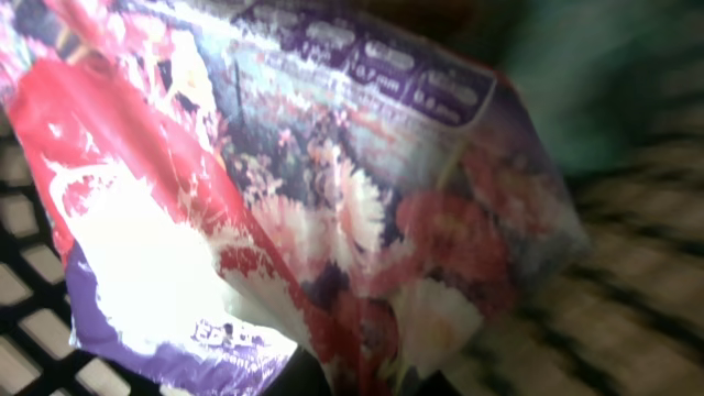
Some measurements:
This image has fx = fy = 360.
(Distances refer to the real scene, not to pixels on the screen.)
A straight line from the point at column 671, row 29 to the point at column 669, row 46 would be 10 millimetres long.
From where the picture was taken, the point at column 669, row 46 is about 221 millimetres away.
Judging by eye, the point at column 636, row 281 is 169 millimetres from the camera.
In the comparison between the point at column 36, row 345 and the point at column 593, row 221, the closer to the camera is the point at column 36, row 345.
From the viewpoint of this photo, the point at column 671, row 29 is 218 millimetres away.
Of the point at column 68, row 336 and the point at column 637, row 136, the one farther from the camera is the point at column 637, row 136.
